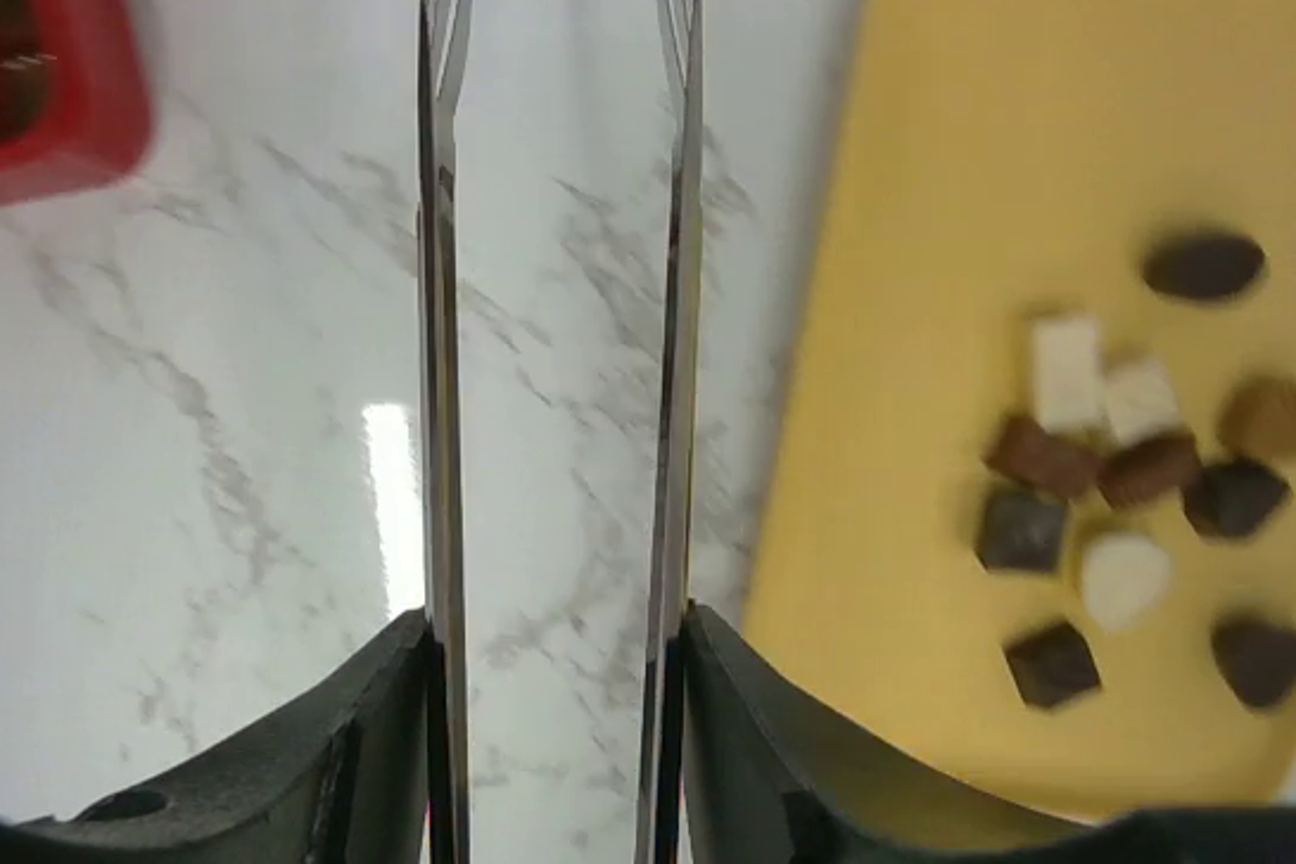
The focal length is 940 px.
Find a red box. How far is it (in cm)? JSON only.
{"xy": [89, 136], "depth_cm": 26.4}
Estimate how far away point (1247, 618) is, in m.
0.350
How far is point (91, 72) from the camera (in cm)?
26.3
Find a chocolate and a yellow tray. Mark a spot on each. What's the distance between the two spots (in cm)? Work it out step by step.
Chocolate: pixel (1055, 670), depth ≈ 34.0 cm
Yellow tray: pixel (1069, 96), depth ≈ 31.1 cm
Gap in the image plane ≈ 19.9 cm
Depth gap = 34.0 − 31.1 = 2.9 cm
Distance = √(gap in the image plane² + depth gap²) = √(19.9² + 2.9²) = 20.1 cm
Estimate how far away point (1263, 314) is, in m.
0.327
